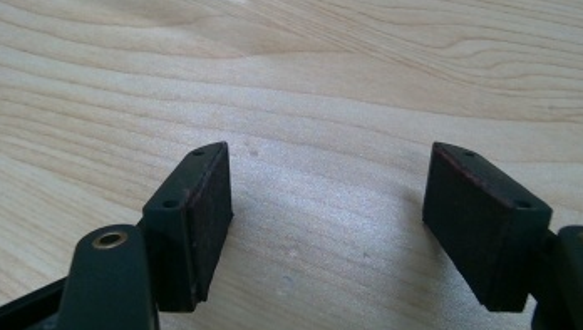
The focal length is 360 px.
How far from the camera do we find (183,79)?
131mm

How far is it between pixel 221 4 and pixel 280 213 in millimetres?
96

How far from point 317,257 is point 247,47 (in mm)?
83

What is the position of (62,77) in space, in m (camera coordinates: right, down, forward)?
(-0.084, -0.032, 0.132)

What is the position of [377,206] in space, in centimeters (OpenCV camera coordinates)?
(2.6, 1.2, 10.7)

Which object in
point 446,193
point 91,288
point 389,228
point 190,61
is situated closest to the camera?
point 91,288

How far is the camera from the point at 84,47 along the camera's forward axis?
139 mm

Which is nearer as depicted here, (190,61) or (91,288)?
(91,288)

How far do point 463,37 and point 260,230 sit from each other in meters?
0.109

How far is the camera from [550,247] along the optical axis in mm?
64

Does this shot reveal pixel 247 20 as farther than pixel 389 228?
Yes

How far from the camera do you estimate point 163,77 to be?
0.431 ft

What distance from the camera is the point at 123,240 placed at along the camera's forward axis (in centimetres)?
6.1

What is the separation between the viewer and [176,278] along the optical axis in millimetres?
67

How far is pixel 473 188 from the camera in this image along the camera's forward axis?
2.82 inches

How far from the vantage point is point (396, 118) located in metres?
0.122

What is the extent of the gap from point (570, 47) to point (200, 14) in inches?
5.80

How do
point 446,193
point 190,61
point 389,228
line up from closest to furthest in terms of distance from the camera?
point 446,193 < point 389,228 < point 190,61

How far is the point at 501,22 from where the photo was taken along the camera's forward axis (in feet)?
0.472

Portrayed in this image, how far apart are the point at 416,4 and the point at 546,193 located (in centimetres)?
9.0

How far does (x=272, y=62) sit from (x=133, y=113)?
52mm

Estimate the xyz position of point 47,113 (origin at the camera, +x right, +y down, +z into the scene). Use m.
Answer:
(-0.084, -0.018, 0.125)

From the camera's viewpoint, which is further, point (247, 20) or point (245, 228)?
point (247, 20)
